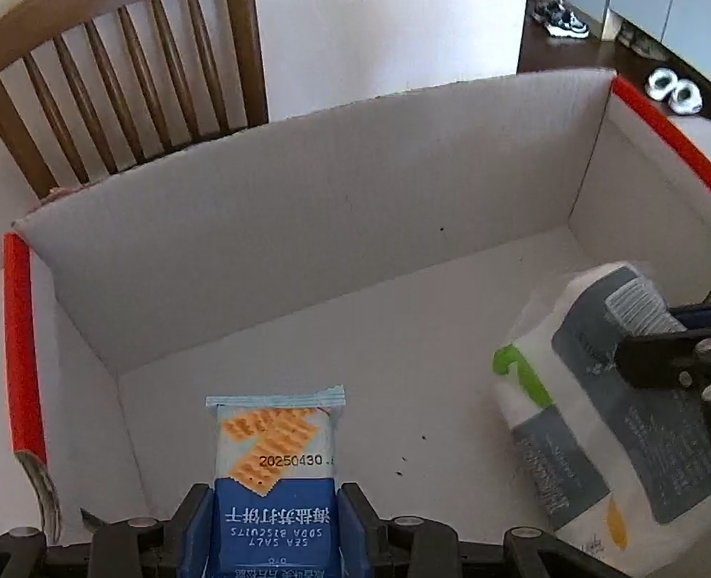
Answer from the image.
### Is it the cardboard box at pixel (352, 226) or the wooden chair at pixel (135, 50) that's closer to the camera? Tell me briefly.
Going with the cardboard box.

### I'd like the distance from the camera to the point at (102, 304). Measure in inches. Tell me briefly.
Roughly 8.2 inches.

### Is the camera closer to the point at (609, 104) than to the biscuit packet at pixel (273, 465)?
Nope

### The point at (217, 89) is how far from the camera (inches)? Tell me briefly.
The camera is 34.0 inches from the point at (217, 89).

